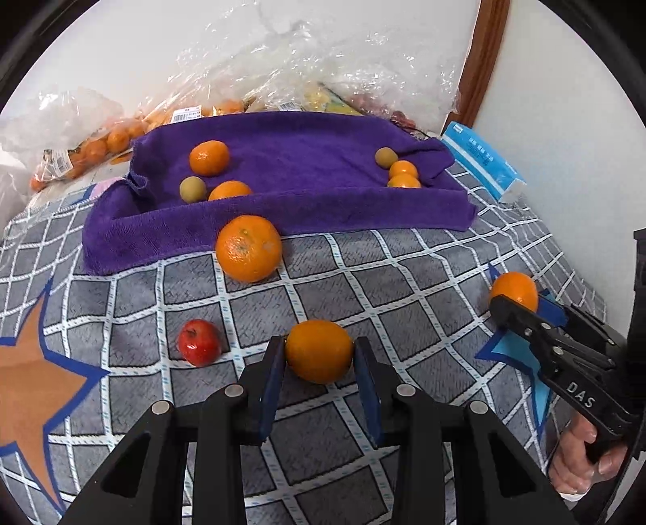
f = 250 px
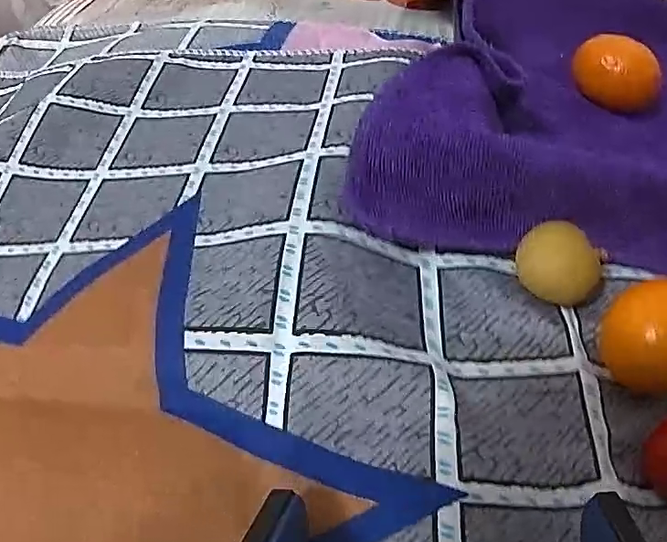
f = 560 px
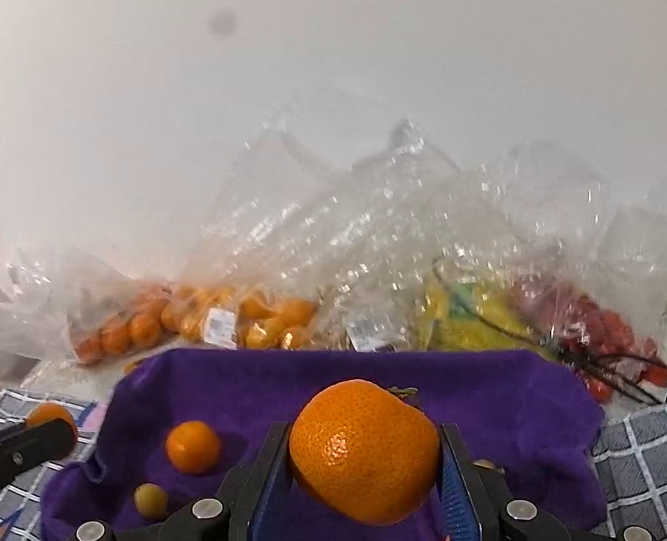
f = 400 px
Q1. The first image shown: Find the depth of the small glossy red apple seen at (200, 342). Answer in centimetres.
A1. 10.9cm.

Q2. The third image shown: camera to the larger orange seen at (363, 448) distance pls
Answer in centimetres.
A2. 9.1cm.

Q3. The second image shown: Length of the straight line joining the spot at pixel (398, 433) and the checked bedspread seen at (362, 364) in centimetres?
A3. 2.0cm.

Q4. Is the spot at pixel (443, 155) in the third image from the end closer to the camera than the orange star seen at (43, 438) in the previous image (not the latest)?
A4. No.

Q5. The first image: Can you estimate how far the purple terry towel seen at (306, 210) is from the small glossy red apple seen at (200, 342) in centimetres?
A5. 11.2cm.

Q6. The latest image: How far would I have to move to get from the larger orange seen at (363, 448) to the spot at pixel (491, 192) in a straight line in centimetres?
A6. 20.5cm.

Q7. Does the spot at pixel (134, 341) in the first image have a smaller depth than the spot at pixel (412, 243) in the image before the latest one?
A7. Yes.

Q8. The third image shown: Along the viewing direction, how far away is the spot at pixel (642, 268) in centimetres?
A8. 30.4cm.

